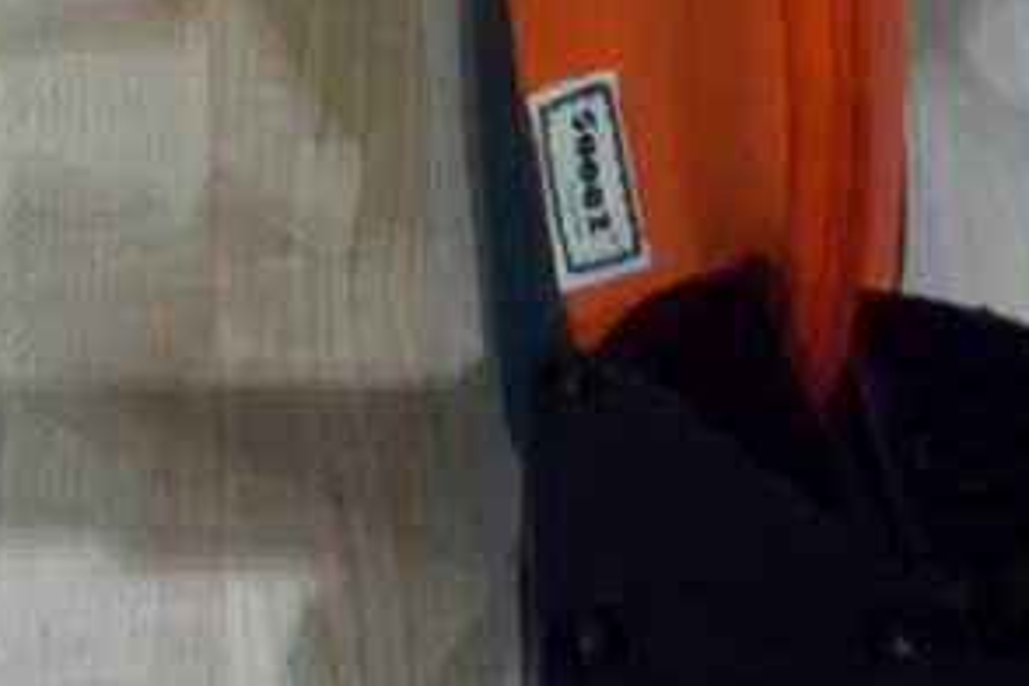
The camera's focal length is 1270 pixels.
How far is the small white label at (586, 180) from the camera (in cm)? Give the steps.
Actual size ≈ 3.5 cm
Opposite edges: (567, 83), (606, 278)
Size in the image = √((606 - 567)² + (278 - 83)²) = 199 px
Depth = focal length × actual size / size in the image = 1270 × 3.5 / 199 = 22.3 cm
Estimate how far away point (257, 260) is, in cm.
26.1
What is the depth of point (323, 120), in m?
0.270
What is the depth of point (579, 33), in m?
0.221
